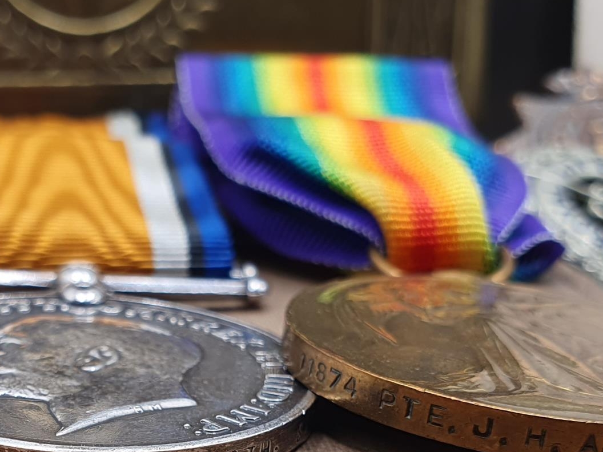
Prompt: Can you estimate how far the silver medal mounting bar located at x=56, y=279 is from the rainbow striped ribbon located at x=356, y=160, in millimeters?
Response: About 38 millimetres

